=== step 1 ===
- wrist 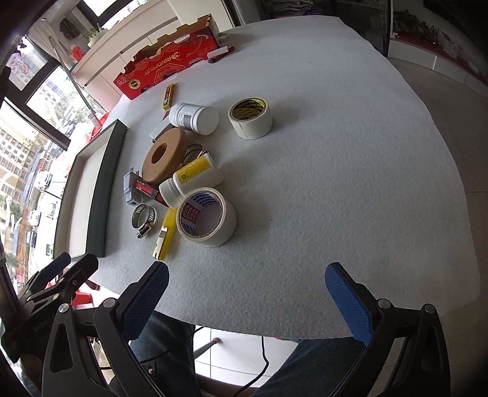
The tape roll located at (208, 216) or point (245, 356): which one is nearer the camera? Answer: the tape roll located at (208, 216)
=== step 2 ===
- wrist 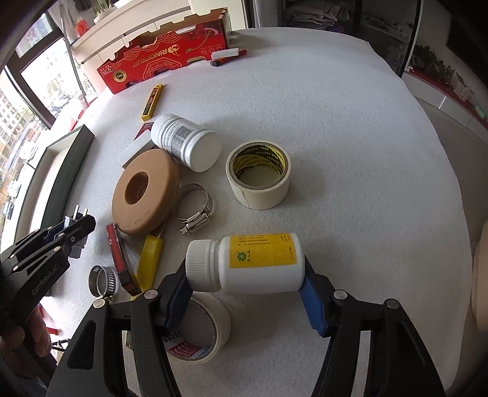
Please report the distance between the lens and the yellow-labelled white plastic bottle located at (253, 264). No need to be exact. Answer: 89 millimetres
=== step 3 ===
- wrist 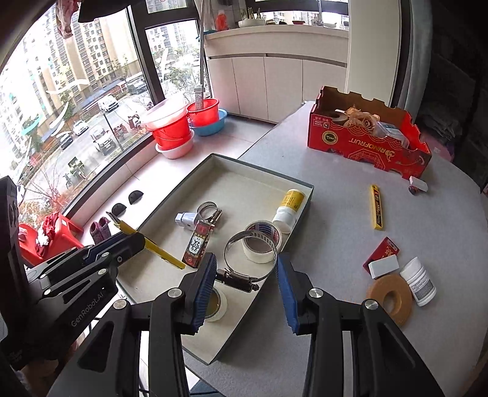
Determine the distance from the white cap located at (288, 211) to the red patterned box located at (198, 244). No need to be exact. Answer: 131 millimetres
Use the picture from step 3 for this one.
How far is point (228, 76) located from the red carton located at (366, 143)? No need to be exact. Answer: 1388 millimetres
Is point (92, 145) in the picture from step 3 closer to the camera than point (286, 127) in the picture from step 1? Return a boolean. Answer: false
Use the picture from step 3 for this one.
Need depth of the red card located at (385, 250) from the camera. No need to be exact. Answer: 222 millimetres
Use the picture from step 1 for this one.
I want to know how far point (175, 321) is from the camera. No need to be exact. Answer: 301 millimetres
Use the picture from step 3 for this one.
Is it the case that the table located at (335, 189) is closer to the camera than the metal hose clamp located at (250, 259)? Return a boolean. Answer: false
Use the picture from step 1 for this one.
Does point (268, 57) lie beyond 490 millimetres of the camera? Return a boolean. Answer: false
